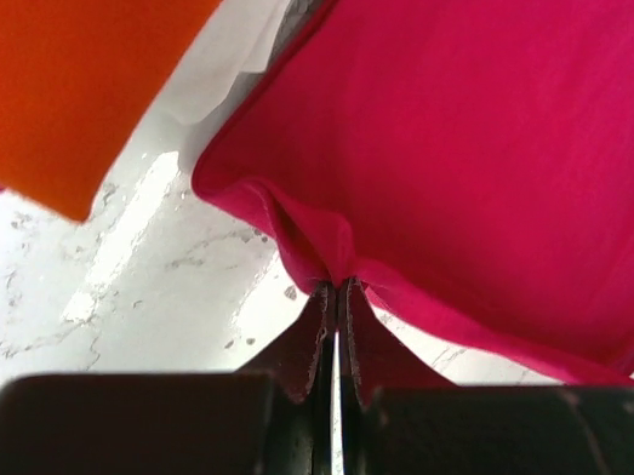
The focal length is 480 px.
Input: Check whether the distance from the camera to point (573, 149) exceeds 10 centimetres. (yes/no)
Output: Yes.
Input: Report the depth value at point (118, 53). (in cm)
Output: 7.1 centimetres.
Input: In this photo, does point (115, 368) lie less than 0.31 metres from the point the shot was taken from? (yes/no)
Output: Yes.
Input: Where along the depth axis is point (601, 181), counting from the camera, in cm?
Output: 33.5 centimetres.
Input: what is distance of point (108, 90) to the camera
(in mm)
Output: 73 millimetres.
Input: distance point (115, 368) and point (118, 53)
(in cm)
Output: 18.6 centimetres.
